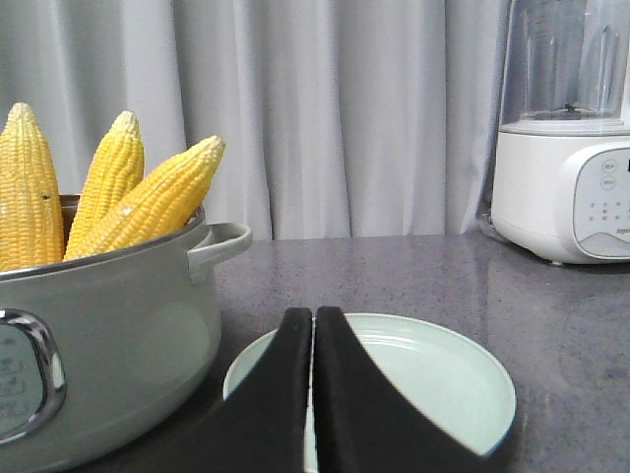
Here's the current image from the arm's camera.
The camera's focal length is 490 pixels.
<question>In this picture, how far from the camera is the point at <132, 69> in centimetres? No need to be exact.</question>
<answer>73</answer>
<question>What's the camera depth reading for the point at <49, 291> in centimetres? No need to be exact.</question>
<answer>26</answer>
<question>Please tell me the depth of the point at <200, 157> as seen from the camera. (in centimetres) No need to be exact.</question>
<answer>36</answer>
